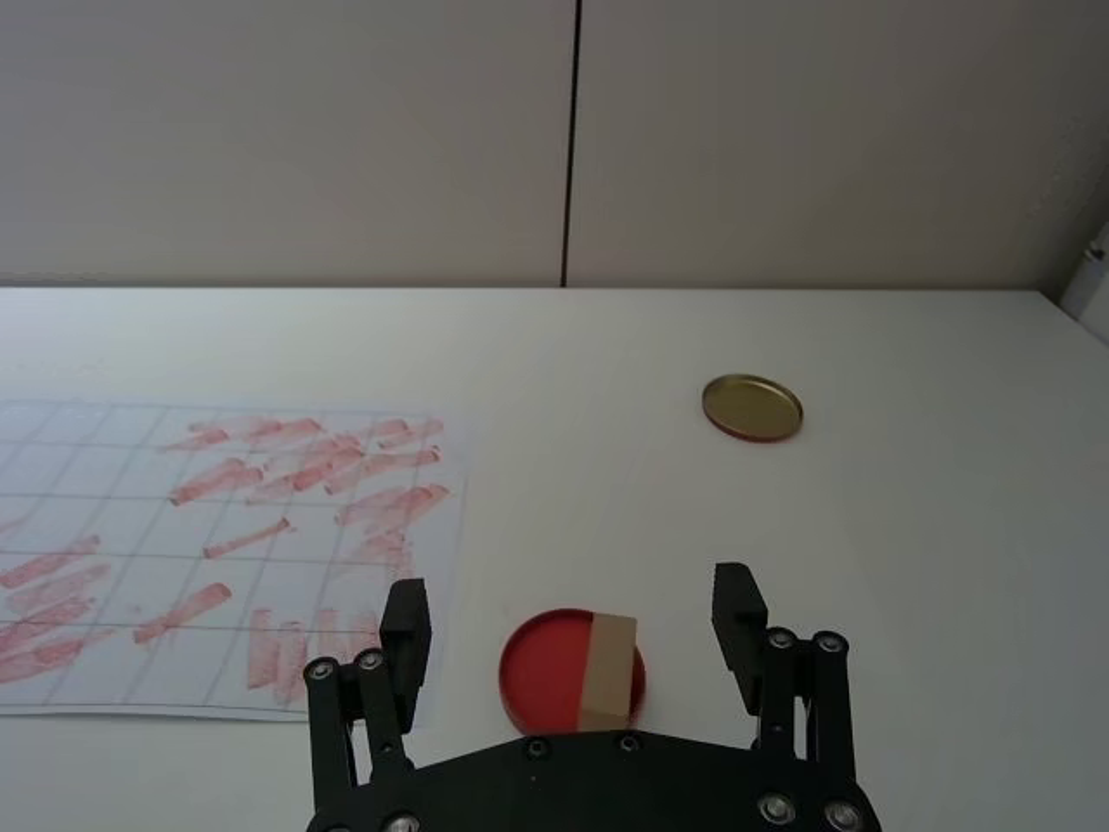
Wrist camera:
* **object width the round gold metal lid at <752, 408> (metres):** 0.068
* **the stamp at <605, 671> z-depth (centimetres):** 25.4
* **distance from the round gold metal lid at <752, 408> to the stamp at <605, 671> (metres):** 0.246
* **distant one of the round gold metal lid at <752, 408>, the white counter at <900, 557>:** round gold metal lid
